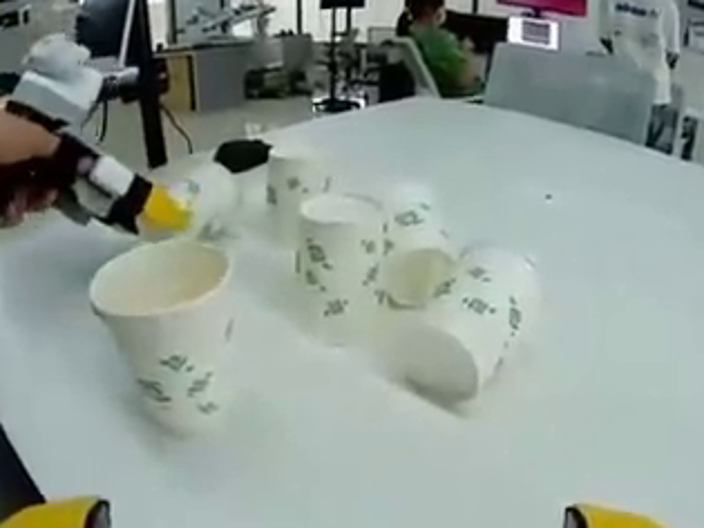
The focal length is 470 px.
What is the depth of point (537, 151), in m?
0.77
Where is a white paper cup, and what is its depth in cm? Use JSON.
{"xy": [452, 350], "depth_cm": 24.5}
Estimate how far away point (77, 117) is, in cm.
30.5
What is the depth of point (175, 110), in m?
4.59
